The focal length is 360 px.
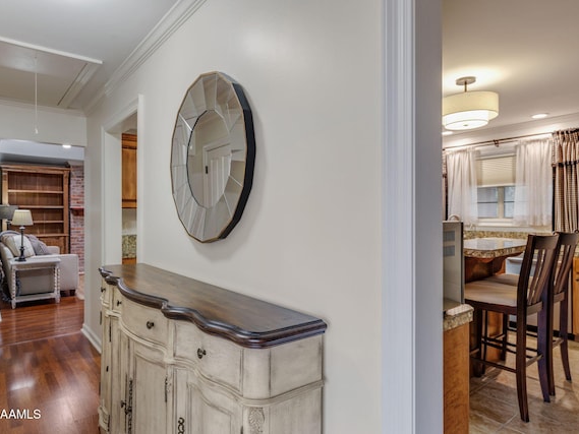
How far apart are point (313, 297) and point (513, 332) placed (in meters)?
3.70

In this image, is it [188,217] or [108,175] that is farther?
[108,175]

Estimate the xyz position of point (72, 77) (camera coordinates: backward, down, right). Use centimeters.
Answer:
(-302, -120, -186)

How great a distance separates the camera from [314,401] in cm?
120

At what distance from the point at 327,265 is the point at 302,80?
68cm

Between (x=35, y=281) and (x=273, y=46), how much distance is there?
5614mm

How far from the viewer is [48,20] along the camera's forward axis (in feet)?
7.03

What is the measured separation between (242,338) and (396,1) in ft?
3.48

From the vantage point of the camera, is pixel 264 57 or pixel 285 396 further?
pixel 264 57

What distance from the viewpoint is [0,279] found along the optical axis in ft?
21.4

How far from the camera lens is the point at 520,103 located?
12.7ft

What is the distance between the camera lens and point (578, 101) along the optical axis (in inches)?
151

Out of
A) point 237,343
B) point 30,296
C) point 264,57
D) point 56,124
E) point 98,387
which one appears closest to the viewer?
point 237,343

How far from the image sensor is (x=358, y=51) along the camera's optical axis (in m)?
1.12

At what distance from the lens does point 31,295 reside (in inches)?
208

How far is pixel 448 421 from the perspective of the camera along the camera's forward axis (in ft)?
4.82

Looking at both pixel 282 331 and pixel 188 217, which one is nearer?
pixel 282 331

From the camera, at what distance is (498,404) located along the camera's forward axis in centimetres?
254

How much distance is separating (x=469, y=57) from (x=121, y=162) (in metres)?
3.15

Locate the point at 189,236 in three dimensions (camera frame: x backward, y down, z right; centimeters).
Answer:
(-201, 11, -56)

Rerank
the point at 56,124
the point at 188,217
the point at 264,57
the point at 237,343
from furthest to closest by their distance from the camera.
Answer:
the point at 56,124 → the point at 188,217 → the point at 264,57 → the point at 237,343

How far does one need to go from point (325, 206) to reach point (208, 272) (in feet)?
3.00

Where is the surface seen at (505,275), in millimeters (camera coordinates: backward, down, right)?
(-3120, 498, 1819)
